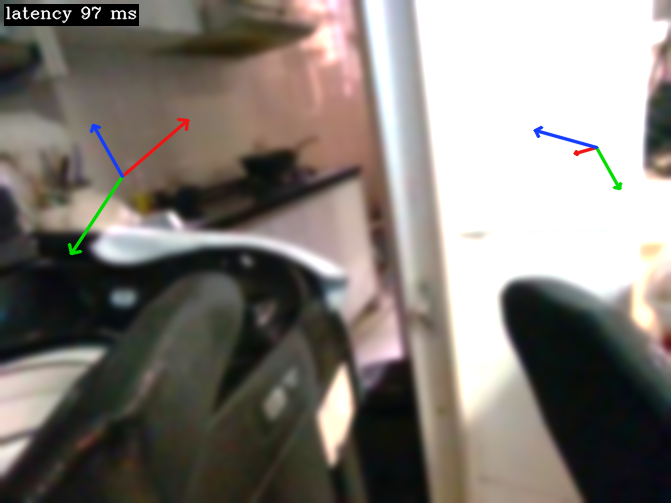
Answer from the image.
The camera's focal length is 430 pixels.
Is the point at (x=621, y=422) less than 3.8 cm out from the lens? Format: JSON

{"estimate": false}

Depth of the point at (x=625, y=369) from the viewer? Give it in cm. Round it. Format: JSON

{"estimate_cm": 6}

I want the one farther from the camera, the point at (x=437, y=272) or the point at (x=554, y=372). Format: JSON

{"estimate": "point at (x=437, y=272)"}

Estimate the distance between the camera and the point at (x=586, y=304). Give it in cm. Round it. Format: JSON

{"estimate_cm": 8}

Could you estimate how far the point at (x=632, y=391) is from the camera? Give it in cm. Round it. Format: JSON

{"estimate_cm": 6}

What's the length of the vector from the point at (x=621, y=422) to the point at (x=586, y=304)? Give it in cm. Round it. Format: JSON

{"estimate_cm": 2}

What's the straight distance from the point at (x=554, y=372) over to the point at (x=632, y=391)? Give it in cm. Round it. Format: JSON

{"estimate_cm": 2}

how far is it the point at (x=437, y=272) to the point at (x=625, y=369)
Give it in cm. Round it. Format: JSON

{"estimate_cm": 33}

